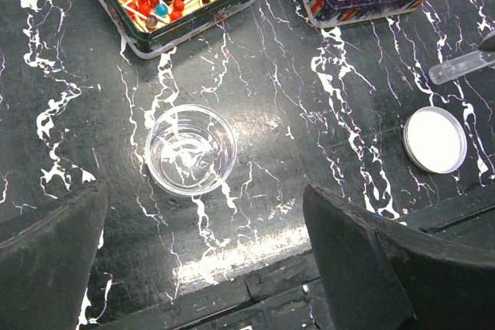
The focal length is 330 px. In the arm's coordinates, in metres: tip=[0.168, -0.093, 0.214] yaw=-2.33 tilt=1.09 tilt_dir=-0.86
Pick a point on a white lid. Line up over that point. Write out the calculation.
White lid: at (434, 134)
Spot straight below the gripper: (168, 205)
Offset right in the image ≈ 0.333 m
Offset up in the image ≈ 0.090 m
Image right, in the arm's axes = (cos(yaw), sin(yaw)) = (cos(-2.33), sin(-2.33)) = (-0.688, -0.725)
Image up, in the arm's axes = (-sin(yaw), cos(yaw)) = (0.725, -0.688)
Move = offset right · image right + offset up · image up = 0.333 · (-0.688, -0.725) + 0.090 · (0.725, -0.688) = (-0.164, -0.303) m
New position = tip + move = (0.168, -0.093) + (-0.164, -0.303) = (0.004, -0.396) m
Distance to move = √((-0.164)² + (-0.303)²) = 0.345 m
Already lined up (within 0.02 m)? 0.345 ≥ 0.02, so no
